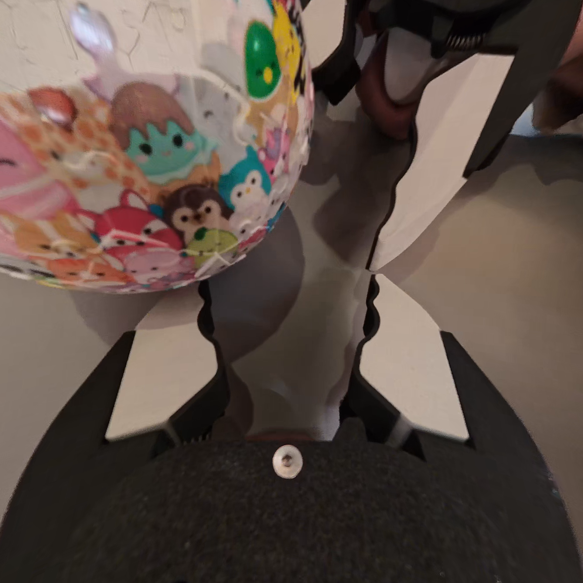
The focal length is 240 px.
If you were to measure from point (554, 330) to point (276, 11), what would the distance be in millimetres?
245

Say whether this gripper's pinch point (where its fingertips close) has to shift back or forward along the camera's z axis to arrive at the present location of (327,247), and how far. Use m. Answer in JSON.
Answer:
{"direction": "forward", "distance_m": 0.019}

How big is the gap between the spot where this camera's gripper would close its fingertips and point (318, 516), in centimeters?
11.2

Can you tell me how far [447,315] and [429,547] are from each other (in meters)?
0.153

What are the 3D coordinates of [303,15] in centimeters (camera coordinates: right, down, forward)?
(0.6, -13.0, 11.6)

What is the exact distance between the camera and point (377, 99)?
0.141m

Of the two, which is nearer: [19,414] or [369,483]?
[369,483]

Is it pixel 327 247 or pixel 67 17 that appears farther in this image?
pixel 327 247

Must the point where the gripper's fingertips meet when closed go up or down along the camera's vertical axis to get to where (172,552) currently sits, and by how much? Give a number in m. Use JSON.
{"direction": "down", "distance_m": 0.051}

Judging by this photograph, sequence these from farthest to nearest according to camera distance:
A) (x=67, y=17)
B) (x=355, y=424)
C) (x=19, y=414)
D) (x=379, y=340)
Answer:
(x=19, y=414)
(x=379, y=340)
(x=355, y=424)
(x=67, y=17)

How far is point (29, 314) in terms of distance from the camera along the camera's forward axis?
0.127m

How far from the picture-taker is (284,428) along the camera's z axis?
134mm

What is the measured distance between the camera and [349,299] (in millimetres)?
157

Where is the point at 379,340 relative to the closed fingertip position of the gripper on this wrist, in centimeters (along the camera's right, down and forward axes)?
(3.1, 2.6, -6.1)

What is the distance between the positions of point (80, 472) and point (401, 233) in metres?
0.133

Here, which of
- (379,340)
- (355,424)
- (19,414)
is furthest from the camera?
(19,414)

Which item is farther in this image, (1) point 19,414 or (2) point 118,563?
(1) point 19,414

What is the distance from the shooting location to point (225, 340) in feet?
0.458

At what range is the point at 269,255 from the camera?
0.155 metres

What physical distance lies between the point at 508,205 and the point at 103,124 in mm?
260

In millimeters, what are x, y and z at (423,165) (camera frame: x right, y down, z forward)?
(56, -54, 105)

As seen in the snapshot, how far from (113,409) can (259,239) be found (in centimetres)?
6.3

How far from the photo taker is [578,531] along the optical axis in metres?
0.147

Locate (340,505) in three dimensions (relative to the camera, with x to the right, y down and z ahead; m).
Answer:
(0.009, 0.038, 0.043)

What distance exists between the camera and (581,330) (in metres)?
0.179

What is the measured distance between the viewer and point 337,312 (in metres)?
0.154

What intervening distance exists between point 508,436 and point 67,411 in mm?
107
